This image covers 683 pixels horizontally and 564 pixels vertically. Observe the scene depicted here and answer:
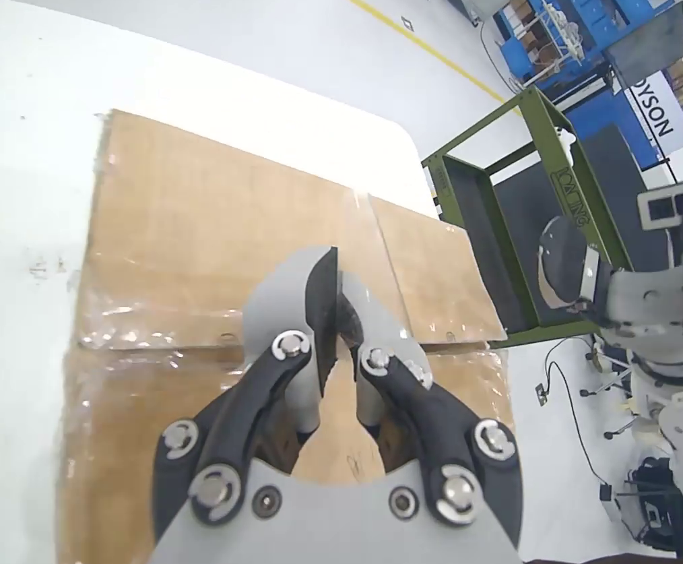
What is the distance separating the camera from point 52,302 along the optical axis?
0.221 m

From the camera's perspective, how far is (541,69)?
389.7 cm

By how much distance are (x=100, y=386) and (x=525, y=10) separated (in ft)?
18.774

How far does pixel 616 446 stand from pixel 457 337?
11.723 ft

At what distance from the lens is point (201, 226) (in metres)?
0.163

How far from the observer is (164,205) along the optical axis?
154 mm

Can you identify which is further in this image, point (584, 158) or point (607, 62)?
point (607, 62)

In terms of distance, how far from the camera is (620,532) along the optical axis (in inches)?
89.84

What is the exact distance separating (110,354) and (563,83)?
547.0cm

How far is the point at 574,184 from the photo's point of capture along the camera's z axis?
2.546 feet

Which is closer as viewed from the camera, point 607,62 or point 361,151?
point 361,151

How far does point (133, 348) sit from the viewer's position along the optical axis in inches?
5.13

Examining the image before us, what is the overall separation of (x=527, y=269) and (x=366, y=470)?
1.247 meters

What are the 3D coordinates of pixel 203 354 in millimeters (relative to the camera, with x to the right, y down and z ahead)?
(-64, 34, 147)

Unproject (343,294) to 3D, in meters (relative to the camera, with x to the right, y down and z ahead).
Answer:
(0.001, 0.005, 0.119)

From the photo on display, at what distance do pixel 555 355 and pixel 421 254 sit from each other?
264.7cm

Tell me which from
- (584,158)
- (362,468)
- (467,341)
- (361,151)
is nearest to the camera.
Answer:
(362,468)

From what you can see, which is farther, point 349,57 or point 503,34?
point 503,34

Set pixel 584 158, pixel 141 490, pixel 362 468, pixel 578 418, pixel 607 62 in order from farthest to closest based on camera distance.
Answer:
pixel 607 62
pixel 578 418
pixel 584 158
pixel 362 468
pixel 141 490

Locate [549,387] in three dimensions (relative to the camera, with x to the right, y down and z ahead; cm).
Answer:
(140.8, 71.7, 215.3)

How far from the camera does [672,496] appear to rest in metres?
2.212

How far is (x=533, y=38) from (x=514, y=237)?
4253 mm

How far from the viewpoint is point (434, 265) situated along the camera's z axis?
0.281m
